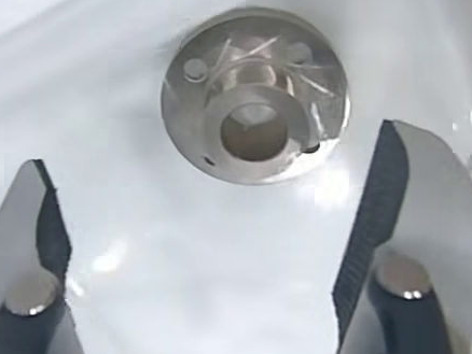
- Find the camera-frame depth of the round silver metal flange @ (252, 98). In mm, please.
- 147 mm
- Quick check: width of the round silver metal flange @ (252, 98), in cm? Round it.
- 6 cm
